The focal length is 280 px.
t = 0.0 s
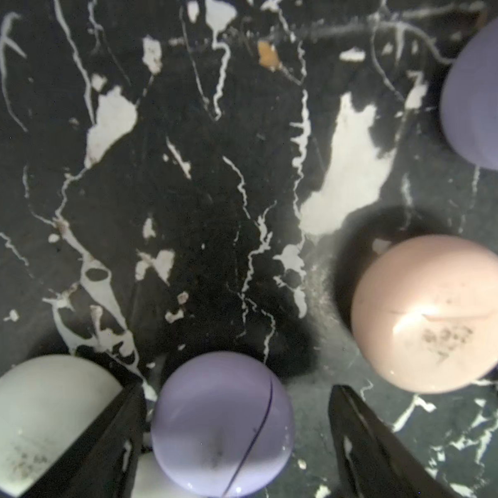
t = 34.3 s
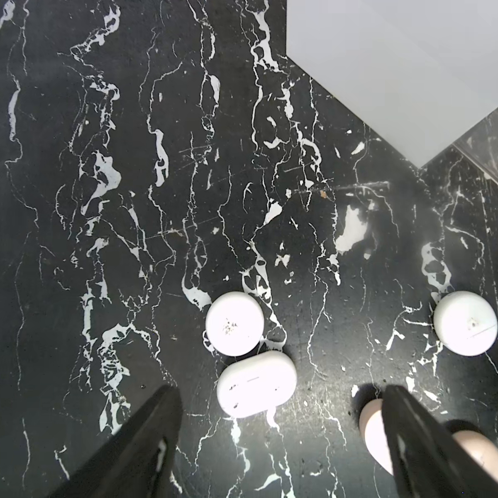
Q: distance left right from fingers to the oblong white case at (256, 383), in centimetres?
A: left: 2.2
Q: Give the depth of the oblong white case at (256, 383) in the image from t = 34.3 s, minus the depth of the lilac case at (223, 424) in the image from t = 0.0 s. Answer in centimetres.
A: 13.4
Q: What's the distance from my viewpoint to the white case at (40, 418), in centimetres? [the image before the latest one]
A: 8.6
